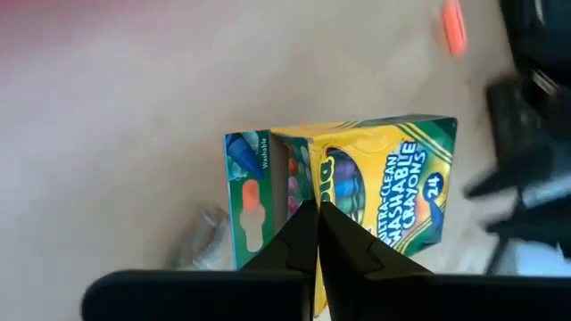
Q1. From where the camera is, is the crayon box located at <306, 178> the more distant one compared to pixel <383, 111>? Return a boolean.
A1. False

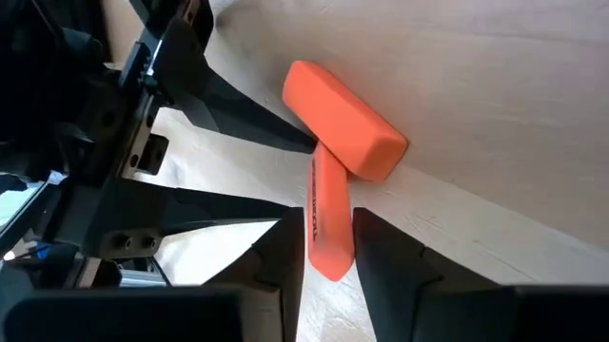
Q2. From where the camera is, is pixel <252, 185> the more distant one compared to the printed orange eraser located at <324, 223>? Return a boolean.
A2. True

